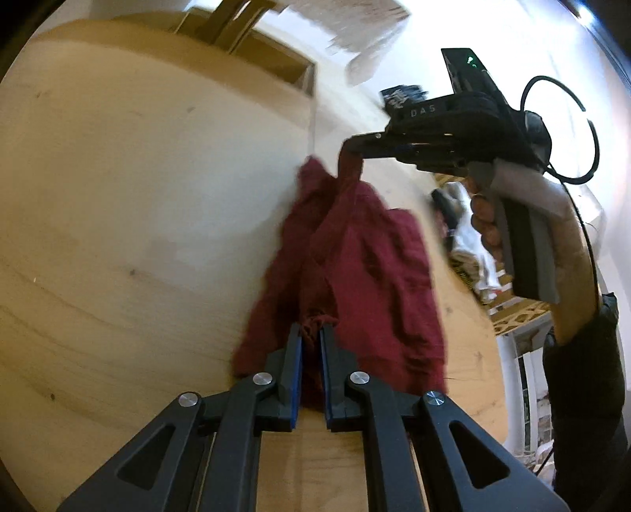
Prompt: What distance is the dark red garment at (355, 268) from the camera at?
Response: 19 centimeters

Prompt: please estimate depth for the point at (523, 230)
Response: 11 centimeters

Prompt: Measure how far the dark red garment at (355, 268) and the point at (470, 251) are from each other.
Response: 35 centimeters

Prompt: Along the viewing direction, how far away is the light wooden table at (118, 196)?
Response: 10 centimeters

